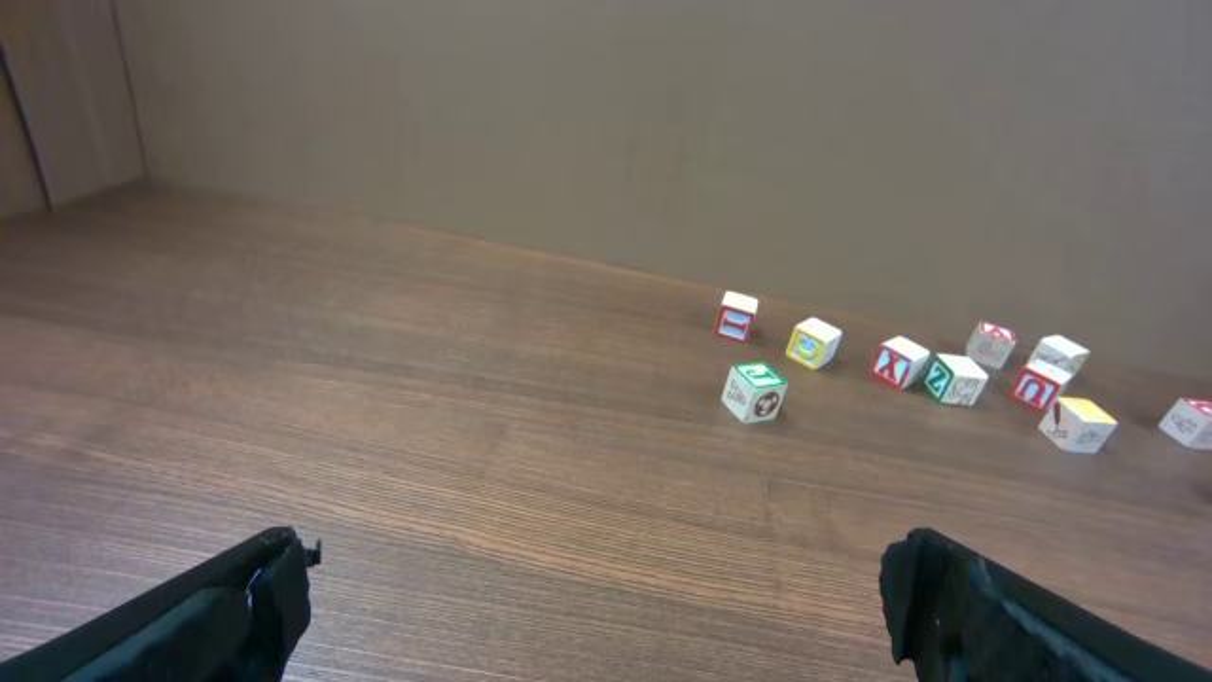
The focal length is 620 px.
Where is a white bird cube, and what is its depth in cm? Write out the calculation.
Location: (1074, 425)
Edges: (1060, 445), (1093, 404)
Size in the image = sqrt((1093 - 1060)^2 + (445 - 404)^2) = 53 px
Physical size: about 4.0 cm
Depth = focal length * physical size / size in the image = 620 * 4.0 / 53 = 46.8 cm
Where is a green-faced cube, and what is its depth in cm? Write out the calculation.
Location: (754, 387)
Edges: (744, 421), (764, 362)
Size in the image = sqrt((764 - 744)^2 + (421 - 362)^2) = 62 px
Physical size: about 4.5 cm
Depth = focal length * physical size / size in the image = 620 * 4.5 / 62 = 45.0 cm
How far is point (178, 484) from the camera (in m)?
0.305
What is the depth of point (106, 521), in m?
0.280
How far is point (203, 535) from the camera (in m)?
0.283
